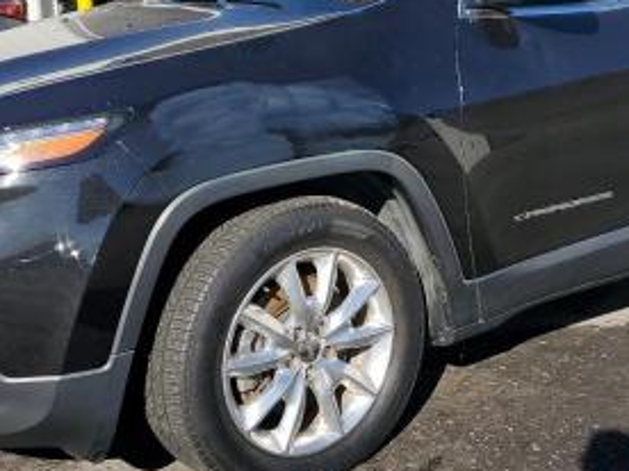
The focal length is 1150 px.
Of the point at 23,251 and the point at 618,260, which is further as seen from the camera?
the point at 618,260

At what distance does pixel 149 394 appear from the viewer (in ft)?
9.12

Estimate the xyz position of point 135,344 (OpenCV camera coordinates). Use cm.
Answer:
(-41, 25, 269)

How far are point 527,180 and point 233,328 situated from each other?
3.11 ft

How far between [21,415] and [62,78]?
0.77 meters

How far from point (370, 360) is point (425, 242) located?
35cm

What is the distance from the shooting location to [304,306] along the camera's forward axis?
9.41ft

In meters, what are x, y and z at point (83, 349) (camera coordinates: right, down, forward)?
(-0.51, 0.25, 2.62)

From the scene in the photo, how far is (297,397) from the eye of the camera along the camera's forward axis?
9.50 ft

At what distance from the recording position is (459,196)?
304 centimetres

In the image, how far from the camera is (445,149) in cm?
299

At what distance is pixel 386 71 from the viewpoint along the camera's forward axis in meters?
2.92

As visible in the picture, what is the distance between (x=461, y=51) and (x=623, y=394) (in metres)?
1.21

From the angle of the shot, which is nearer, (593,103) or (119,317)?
(119,317)

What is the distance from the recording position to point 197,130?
105 inches

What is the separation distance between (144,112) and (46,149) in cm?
23

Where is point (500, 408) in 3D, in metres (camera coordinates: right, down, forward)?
(0.56, 0.52, 3.43)

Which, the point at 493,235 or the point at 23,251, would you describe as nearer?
the point at 23,251

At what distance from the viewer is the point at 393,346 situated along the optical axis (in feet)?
9.89

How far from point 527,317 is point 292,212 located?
1719mm

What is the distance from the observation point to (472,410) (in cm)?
343
